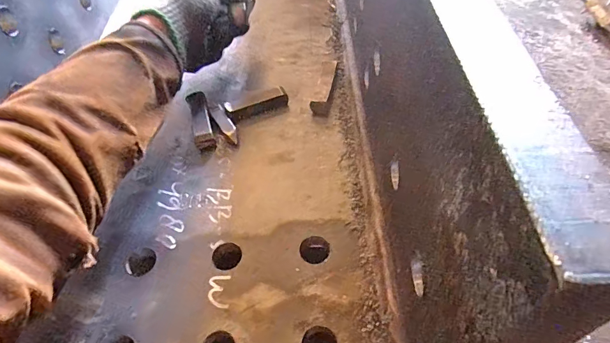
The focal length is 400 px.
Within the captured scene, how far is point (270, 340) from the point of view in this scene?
291mm

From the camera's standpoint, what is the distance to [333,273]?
1.058ft

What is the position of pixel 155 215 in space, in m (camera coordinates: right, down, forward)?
(-0.140, 0.041, 0.370)

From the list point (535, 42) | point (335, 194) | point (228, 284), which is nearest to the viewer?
point (228, 284)

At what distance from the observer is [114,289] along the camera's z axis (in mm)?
327

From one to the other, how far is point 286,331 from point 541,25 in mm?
1847

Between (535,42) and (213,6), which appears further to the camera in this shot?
(535,42)

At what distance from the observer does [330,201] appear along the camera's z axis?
0.369m

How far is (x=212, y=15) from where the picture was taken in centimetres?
41.3

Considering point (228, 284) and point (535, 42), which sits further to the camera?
point (535, 42)

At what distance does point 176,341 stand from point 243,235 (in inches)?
3.87

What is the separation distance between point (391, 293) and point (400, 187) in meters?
0.104

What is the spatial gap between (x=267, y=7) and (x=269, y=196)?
0.359m

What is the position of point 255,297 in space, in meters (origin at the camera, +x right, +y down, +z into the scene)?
(-0.039, 0.100, 0.313)

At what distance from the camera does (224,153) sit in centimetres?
41.4

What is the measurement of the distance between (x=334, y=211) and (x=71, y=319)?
23.0 cm

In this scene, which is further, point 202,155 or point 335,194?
point 202,155

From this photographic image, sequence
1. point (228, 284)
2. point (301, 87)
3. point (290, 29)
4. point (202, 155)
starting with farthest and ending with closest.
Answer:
point (290, 29), point (301, 87), point (202, 155), point (228, 284)

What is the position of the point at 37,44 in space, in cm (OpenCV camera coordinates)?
(-28.3, -13.5, 41.9)

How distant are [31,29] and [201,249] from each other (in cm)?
29.6

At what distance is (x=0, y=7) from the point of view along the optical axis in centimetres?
37.0

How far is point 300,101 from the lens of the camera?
0.458 meters

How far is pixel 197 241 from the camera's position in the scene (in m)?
0.350
